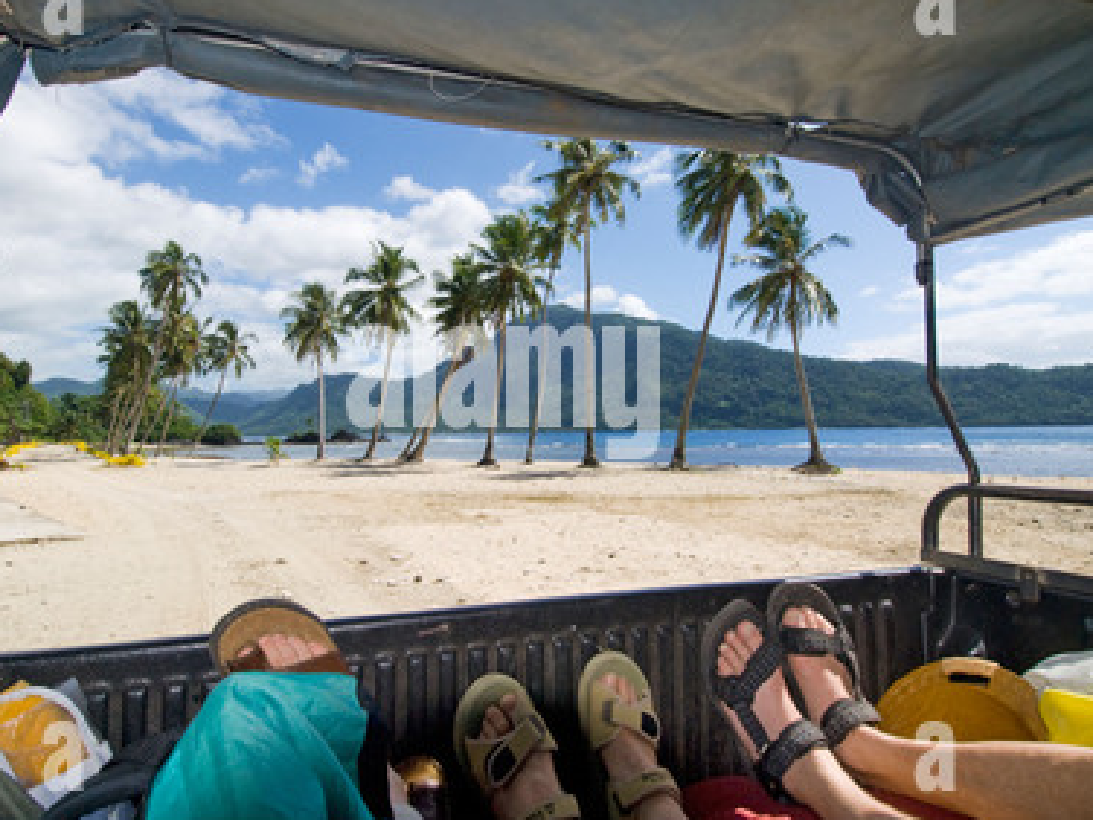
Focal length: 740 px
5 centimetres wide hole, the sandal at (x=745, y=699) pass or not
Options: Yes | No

No

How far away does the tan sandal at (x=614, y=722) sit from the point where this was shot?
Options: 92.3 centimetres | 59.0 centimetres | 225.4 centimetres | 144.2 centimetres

92.3 centimetres

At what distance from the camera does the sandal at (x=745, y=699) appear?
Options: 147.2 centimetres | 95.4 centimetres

95.4 centimetres

